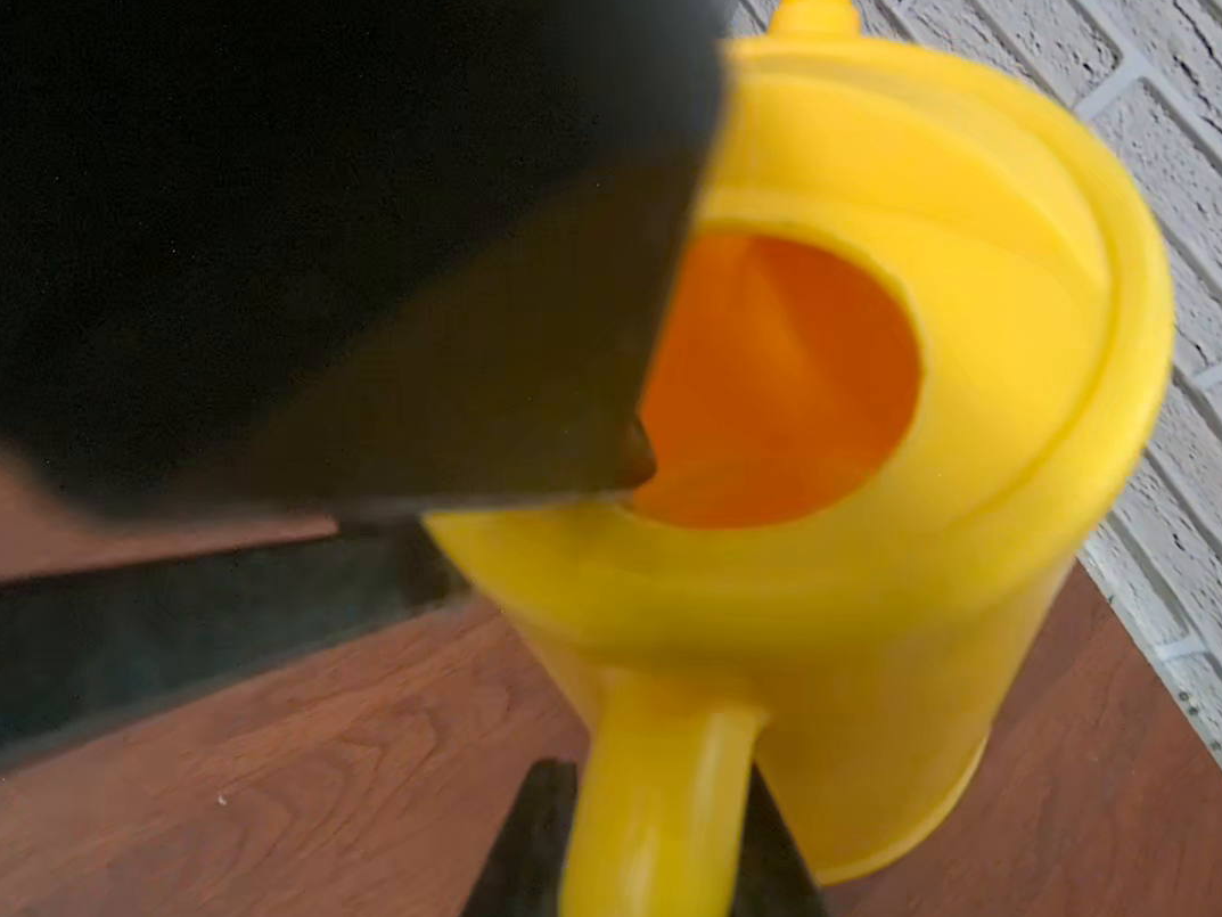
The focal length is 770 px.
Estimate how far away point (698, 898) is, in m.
0.064
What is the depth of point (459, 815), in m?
0.308
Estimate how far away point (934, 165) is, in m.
0.089
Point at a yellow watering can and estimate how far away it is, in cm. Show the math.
Position in the image: (995, 363)
Endpoints: (566, 861), (1047, 101)
Apparent size = √((1047 − 566)² + (861 − 101)²) = 899 px
Physical size ≈ 9.5 cm
Distance = focal length × physical size ÷ apparent size = 770 × 9.5 ÷ 899 = 8.1 cm
